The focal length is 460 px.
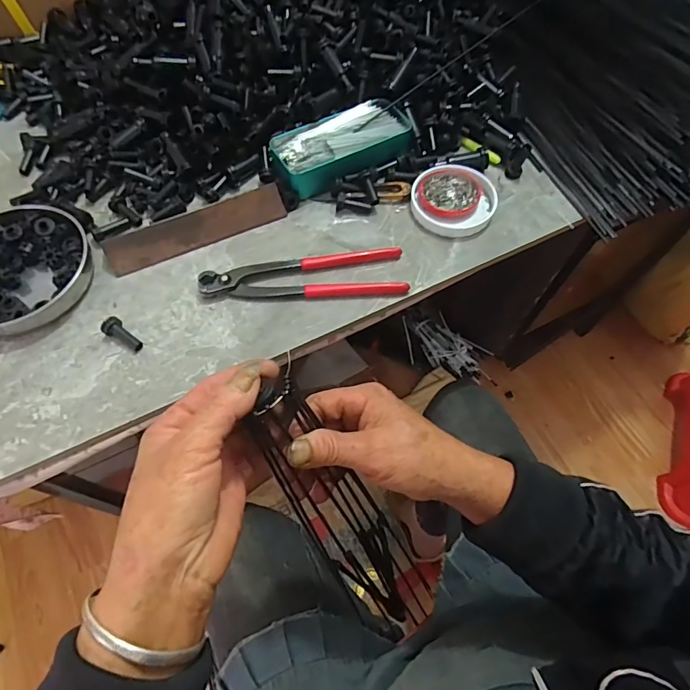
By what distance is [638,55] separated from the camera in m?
0.504

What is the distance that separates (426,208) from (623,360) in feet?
3.536

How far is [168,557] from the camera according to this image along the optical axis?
8.43 inches

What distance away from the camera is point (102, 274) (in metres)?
0.459

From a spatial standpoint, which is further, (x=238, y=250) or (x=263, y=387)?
(x=238, y=250)

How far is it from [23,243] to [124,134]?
161mm

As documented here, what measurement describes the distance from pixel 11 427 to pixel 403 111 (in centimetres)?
49.7

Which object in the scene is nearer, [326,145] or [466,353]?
[326,145]

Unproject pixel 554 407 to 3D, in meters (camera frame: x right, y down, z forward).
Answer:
(0.580, 0.173, 1.264)

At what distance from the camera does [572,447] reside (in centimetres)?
122.7

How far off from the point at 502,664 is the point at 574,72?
61.6 cm

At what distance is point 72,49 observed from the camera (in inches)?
23.55

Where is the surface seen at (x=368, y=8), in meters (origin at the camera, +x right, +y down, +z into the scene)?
(0.028, -0.412, 0.559)

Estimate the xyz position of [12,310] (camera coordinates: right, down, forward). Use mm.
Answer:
(-309, -32, 424)

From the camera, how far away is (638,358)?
4.234 feet

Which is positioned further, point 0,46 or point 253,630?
point 0,46

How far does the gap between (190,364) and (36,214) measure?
229mm

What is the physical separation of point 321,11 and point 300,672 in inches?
27.70

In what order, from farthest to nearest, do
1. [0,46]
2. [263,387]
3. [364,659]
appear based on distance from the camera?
[0,46] > [364,659] > [263,387]

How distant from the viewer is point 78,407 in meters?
0.391

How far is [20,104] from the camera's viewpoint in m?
0.559

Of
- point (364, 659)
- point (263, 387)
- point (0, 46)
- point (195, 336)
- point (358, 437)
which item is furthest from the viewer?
point (0, 46)

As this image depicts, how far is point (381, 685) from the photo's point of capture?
427 millimetres
